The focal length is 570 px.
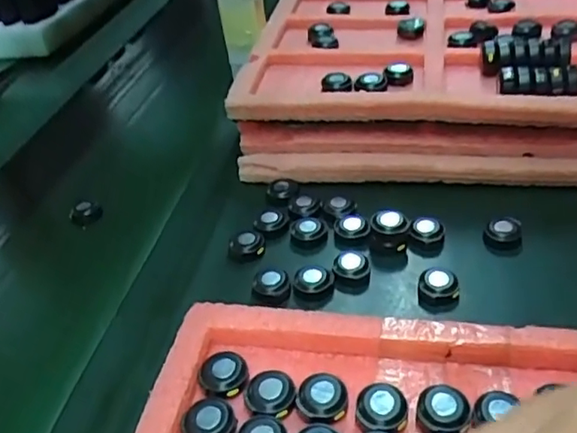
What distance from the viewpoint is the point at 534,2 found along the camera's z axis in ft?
2.173

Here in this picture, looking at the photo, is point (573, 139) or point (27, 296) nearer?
point (573, 139)

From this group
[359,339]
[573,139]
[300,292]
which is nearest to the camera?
[359,339]

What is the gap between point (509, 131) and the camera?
0.503m

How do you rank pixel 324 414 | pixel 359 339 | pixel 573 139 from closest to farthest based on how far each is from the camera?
1. pixel 324 414
2. pixel 359 339
3. pixel 573 139

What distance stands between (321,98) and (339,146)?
0.048 meters

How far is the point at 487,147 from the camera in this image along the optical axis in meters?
0.511

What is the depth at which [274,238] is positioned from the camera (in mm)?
494

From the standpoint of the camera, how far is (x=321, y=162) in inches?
21.33

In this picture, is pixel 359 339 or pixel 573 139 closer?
pixel 359 339

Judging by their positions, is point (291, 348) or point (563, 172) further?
point (563, 172)

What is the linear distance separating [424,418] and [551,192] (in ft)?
0.925

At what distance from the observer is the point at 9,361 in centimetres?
105.6

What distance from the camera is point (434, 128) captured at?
0.514 m

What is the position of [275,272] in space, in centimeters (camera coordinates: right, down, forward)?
(-1.0, 4.3, 44.4)

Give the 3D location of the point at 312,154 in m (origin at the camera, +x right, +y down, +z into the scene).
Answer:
(0.022, -0.058, 0.542)

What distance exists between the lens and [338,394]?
0.333 m

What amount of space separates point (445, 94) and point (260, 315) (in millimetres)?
269

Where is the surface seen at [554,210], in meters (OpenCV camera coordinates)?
(0.237, -0.006, 0.510)

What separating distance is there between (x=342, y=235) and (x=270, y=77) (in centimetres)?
20.1

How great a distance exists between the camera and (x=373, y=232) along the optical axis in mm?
470

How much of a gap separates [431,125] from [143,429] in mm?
347

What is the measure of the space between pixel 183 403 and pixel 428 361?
0.499 feet
